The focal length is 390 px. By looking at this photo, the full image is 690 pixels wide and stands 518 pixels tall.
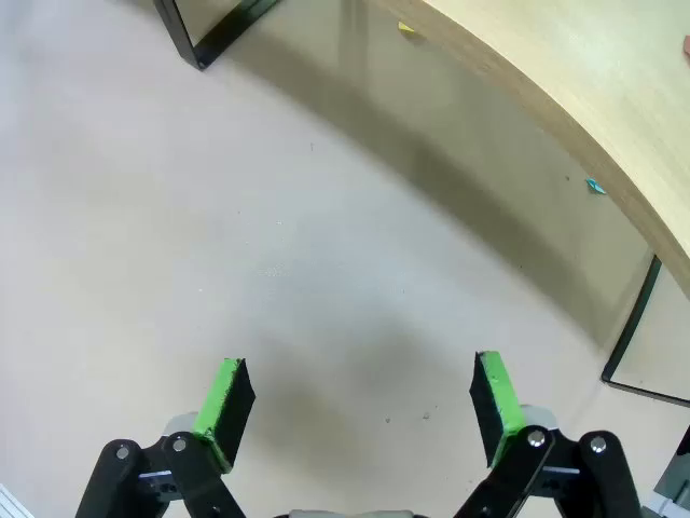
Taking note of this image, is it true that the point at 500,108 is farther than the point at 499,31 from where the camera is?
Yes

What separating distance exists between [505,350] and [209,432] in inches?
8.45

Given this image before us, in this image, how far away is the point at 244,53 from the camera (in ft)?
0.81

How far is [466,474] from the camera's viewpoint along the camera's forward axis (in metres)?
0.24

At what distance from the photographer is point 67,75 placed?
0.757 ft

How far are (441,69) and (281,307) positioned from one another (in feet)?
0.68

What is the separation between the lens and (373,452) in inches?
9.41

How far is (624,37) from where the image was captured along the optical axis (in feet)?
0.32

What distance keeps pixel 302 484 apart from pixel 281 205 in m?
0.18

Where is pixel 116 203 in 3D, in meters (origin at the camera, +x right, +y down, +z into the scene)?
(-0.155, -0.043, 0.231)

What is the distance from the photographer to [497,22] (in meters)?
0.09

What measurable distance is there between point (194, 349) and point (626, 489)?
23.3 centimetres

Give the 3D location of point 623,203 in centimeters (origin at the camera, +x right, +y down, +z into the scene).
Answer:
(9.4, -2.1, 10.7)

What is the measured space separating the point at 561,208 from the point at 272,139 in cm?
21.7

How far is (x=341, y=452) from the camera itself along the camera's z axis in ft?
0.78

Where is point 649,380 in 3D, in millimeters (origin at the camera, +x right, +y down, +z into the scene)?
(276, 103, 268)

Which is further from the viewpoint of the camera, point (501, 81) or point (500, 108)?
point (500, 108)

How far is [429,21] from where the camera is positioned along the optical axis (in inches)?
3.82

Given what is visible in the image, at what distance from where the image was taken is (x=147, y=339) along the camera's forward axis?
0.23 m

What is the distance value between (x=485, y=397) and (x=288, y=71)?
0.784 ft
